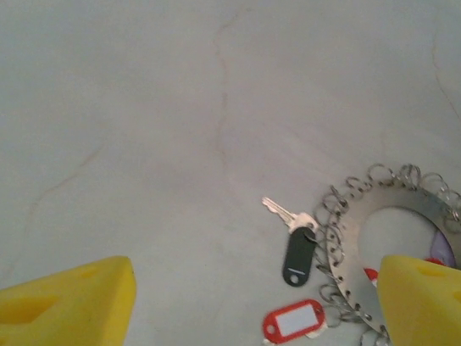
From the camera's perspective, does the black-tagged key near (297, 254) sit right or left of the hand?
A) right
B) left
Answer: A
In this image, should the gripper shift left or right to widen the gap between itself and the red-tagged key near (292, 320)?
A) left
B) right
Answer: A
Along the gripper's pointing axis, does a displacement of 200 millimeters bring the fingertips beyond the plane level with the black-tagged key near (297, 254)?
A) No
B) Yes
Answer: B
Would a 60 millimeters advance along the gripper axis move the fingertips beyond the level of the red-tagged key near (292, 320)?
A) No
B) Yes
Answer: A
